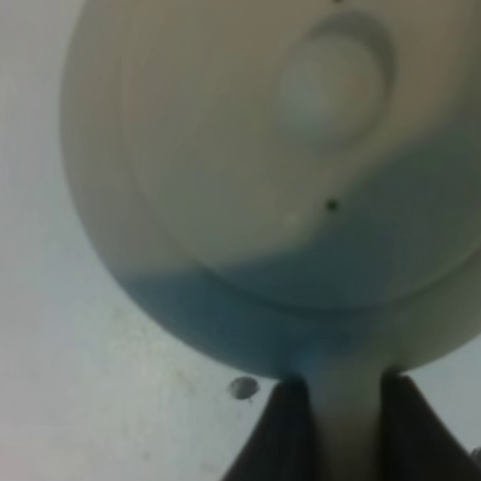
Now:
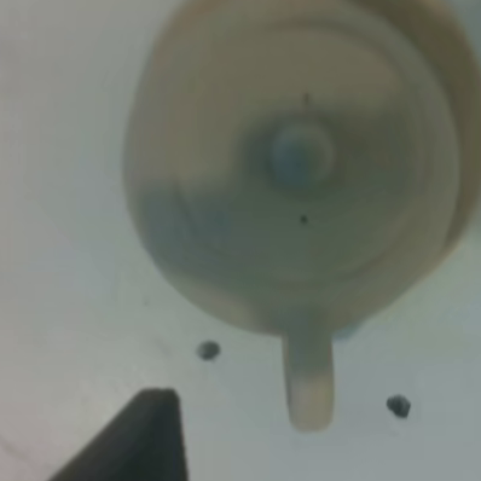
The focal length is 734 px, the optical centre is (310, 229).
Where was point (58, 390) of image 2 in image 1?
[61, 434]
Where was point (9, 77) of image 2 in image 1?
out of view
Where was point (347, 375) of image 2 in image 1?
hidden
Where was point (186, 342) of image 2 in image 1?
[216, 379]
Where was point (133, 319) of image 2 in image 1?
[151, 350]
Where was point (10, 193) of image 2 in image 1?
out of view
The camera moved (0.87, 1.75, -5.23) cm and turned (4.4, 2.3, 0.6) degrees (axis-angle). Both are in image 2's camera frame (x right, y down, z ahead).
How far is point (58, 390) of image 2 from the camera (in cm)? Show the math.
In image 1: (61, 434)
Lens distortion: small
Corrected for the turn = (61, 434) rotated by (-4.4, -2.3, -0.6) degrees = (23, 503)
Parallax in y = 503 - 390 = 113 px
Pixels from centre = 503 - 229 = 274 px
Depth = (focal length * move down - pixels from centre * move ahead) / parallax = (734 * 1.75 - 274 * (-5.23)) / 113 = (1284.5 - (-1433.02)) / 113 = 2717.52 / 113 = 24.0 cm
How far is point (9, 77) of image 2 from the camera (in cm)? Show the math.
In image 1: out of view, so can't triangulate
Depth by eye ~ 22.6 cm
